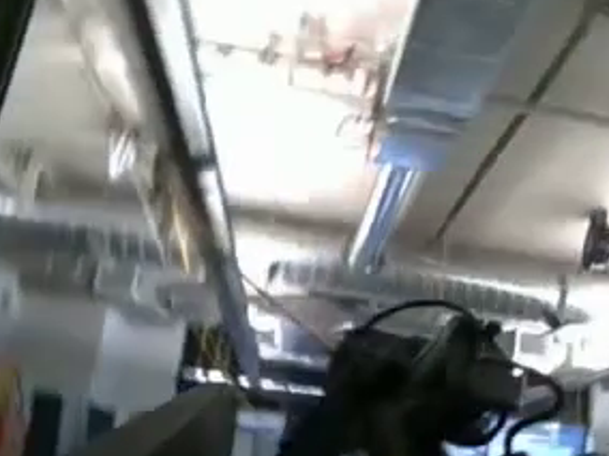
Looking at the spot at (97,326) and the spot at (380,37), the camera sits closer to the spot at (380,37).
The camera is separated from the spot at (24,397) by 17 ft.
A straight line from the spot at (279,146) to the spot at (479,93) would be 5 ft long.
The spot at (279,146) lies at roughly 13 ft from the camera.
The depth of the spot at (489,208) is 13 ft.
